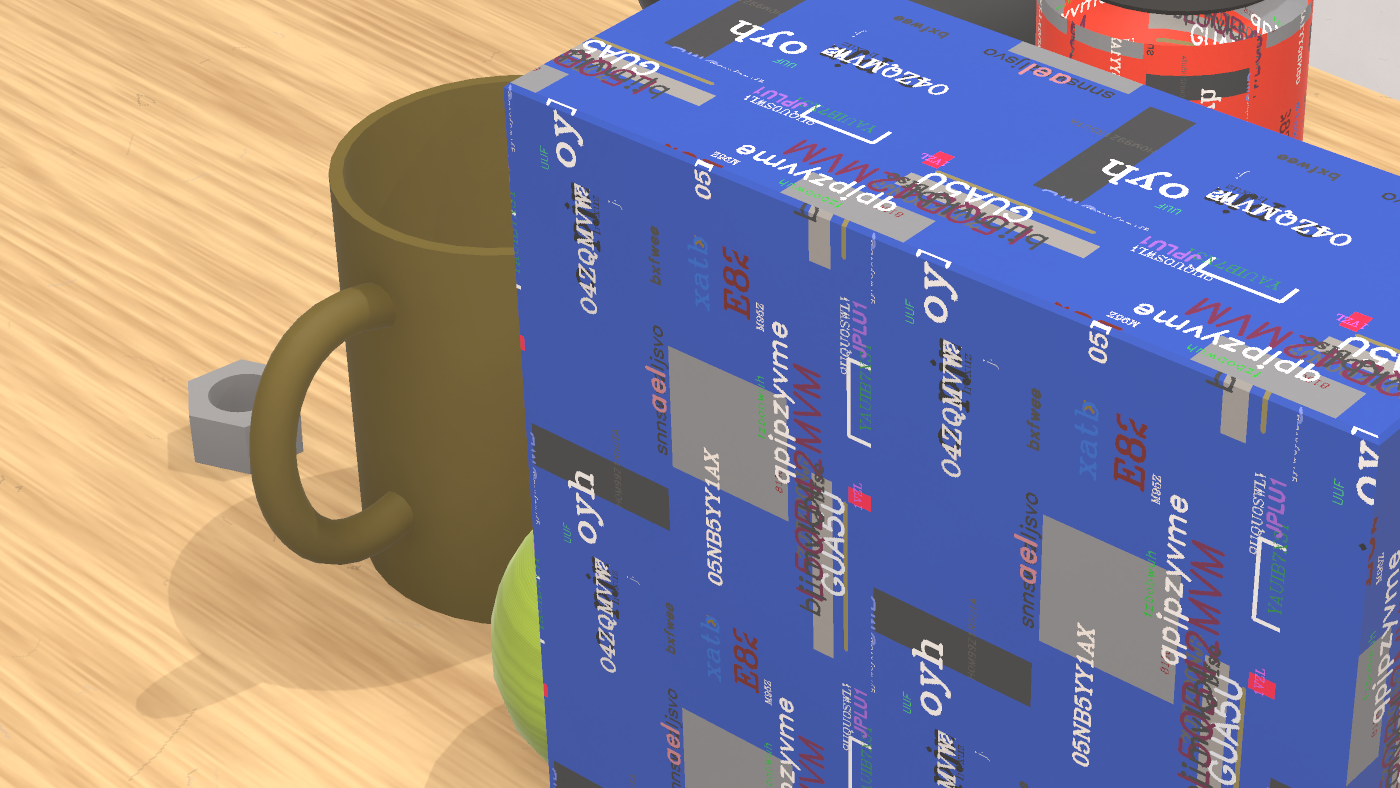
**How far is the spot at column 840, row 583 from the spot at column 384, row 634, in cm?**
approximately 24.0 centimeters

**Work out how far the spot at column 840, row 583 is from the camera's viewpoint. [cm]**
approximately 54.5 centimeters

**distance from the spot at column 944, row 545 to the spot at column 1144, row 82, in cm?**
approximately 23.9 centimeters

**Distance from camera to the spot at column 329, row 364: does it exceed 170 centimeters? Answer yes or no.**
no

